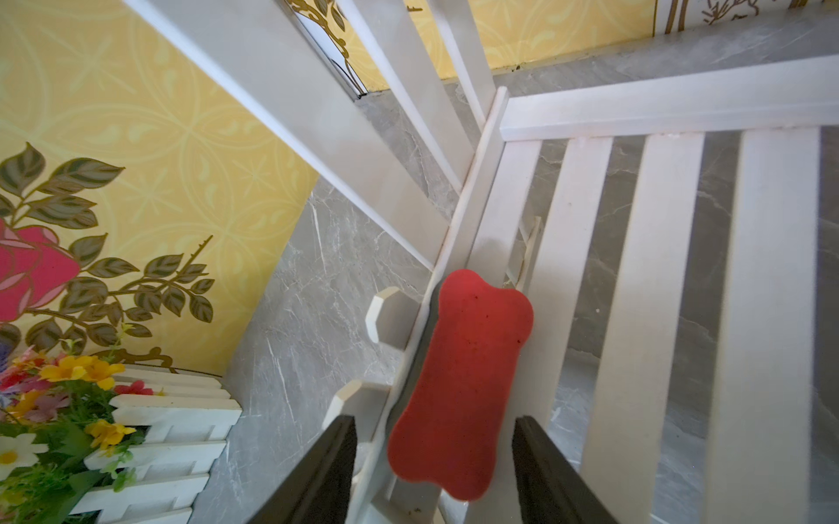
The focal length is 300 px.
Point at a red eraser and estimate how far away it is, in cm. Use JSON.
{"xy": [444, 437], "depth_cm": 10.2}
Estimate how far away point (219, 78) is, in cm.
6.2
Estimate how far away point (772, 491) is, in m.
0.08
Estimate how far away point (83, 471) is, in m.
0.26
